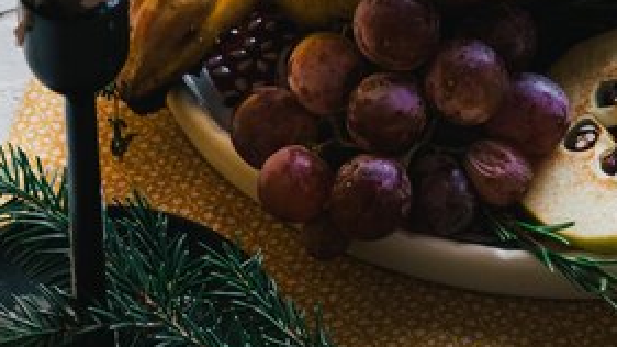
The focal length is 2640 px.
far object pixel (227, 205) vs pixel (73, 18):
Pixel (227, 205).
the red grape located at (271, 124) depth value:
839 millimetres.
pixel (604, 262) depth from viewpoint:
813 millimetres.
